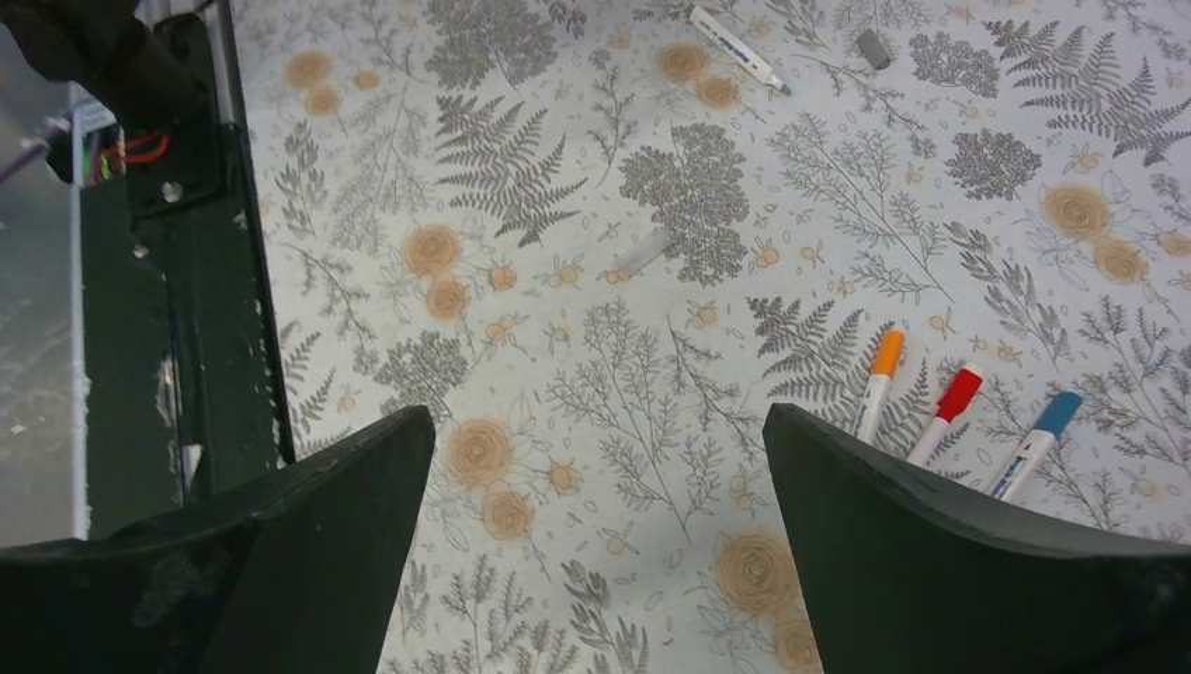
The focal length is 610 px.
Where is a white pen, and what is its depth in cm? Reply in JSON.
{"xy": [708, 27], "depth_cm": 46.5}
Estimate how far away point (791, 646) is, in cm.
31.1
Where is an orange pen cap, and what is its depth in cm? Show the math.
Pixel: (886, 358)
Opposite edges: (881, 374), (896, 331)
Size in the image = √((896 − 881)² + (374 − 331)²) = 46 px
Physical size ≈ 2.8 cm
Distance = focal length × physical size / size in the image = 610 × 2.8 / 46 = 37.1 cm
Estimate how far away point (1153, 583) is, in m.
0.05
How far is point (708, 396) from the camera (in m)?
0.36
